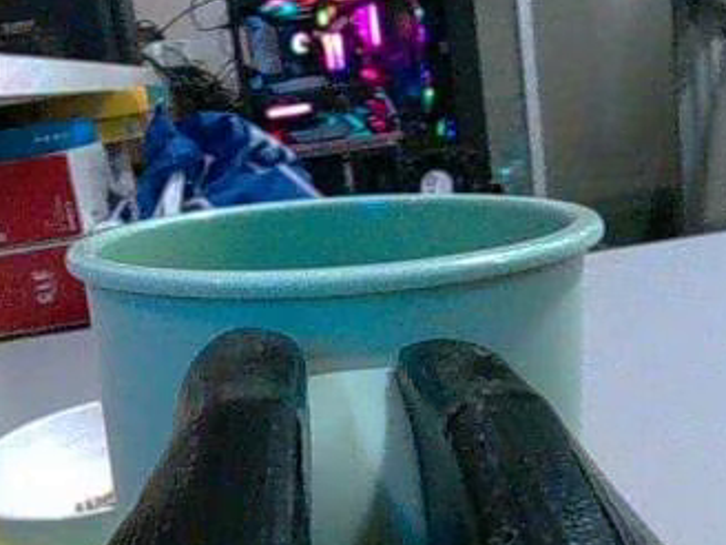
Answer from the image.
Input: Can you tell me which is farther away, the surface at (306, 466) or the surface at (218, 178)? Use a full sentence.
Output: Ranking the surface at (306, 466) and the surface at (218, 178) by depth, the farther comes out as the surface at (218, 178).
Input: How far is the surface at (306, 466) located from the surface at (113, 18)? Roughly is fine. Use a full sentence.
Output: The straight-line distance between the surface at (306, 466) and the surface at (113, 18) is 1353 millimetres.
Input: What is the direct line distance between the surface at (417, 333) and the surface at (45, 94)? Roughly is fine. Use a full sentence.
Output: The real-world distance between the surface at (417, 333) and the surface at (45, 94) is approximately 857 millimetres.
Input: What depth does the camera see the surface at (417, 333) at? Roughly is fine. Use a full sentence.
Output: The distance between the lens and the surface at (417, 333) is 113 millimetres.
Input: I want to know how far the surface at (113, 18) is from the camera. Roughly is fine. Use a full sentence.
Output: From the lens, the surface at (113, 18) is about 1318 millimetres away.
